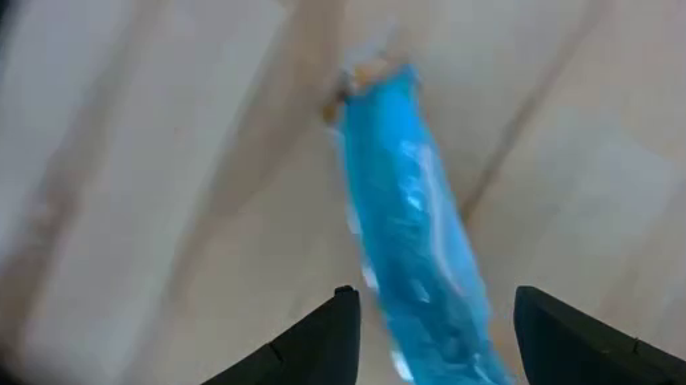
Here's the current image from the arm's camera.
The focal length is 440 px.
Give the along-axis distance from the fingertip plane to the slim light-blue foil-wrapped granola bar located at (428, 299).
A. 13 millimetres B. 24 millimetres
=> A. 13 millimetres
